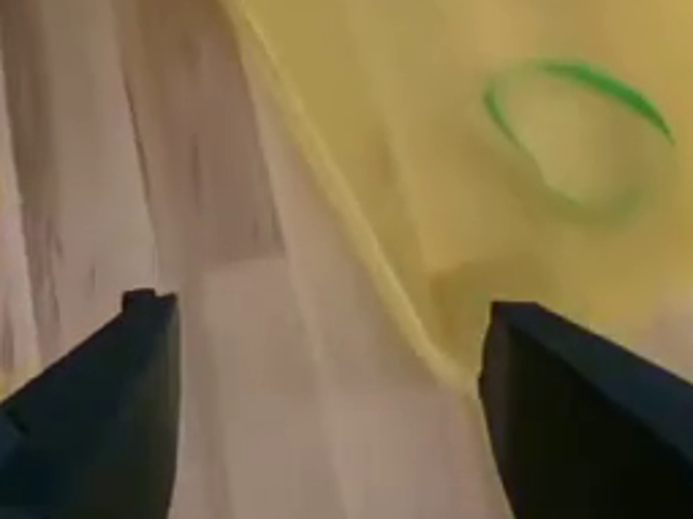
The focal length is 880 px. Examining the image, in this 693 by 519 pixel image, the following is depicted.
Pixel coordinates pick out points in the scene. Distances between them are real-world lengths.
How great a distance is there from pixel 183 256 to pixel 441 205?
0.291 ft

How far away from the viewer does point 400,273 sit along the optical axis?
29.7 centimetres

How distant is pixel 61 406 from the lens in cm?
7.4

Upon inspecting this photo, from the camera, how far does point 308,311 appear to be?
0.963 ft

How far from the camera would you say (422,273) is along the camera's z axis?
11.70 inches

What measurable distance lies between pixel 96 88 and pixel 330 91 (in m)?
0.085

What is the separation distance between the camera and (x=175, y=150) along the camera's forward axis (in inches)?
12.01

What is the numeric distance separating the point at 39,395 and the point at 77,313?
0.732ft

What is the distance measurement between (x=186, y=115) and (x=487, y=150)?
0.348ft

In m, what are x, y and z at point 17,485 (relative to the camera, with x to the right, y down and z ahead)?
(-0.023, 0.016, 0.061)

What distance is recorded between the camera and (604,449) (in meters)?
0.079

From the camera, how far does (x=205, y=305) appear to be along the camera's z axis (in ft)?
0.960

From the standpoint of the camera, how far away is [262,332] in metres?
0.291

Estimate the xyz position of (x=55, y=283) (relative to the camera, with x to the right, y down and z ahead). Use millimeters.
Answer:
(-98, 8, 292)

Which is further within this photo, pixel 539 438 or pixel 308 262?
pixel 308 262

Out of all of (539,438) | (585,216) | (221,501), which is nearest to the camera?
(539,438)

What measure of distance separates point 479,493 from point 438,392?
32mm

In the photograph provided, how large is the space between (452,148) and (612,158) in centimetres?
5.4

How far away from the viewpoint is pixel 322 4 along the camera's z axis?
12.59 inches

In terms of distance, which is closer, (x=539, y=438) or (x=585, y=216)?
(x=539, y=438)

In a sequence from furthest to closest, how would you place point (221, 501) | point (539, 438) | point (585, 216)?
point (585, 216), point (221, 501), point (539, 438)

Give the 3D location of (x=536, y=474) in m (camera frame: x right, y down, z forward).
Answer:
(0.019, 0.021, 0.093)

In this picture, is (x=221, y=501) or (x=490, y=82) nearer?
(x=221, y=501)
